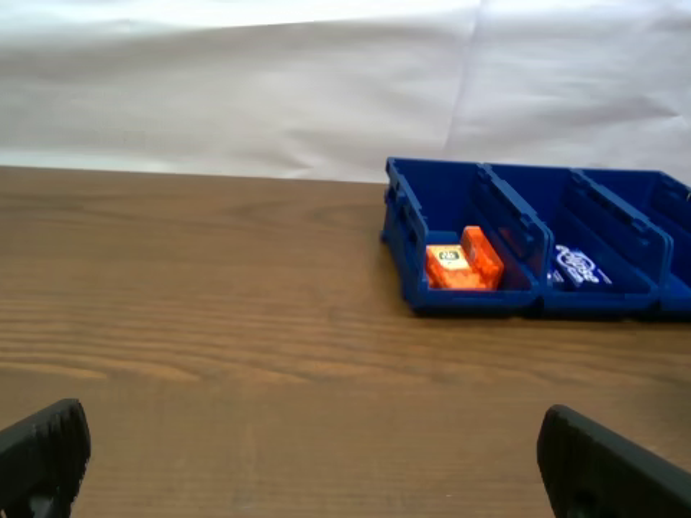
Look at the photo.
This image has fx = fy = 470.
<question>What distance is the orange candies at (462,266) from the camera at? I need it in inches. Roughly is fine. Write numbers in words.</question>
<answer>Sixteen inches</answer>
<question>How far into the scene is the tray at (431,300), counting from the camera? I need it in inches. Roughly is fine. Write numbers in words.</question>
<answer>Fifteen inches</answer>
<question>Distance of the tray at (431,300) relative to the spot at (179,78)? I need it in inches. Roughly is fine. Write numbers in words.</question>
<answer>Fifteen inches</answer>
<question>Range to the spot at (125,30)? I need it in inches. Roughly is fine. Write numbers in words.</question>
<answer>Nineteen inches</answer>
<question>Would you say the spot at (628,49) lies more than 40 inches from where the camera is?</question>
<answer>Nope</answer>
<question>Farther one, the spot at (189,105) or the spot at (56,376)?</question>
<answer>The spot at (189,105)</answer>
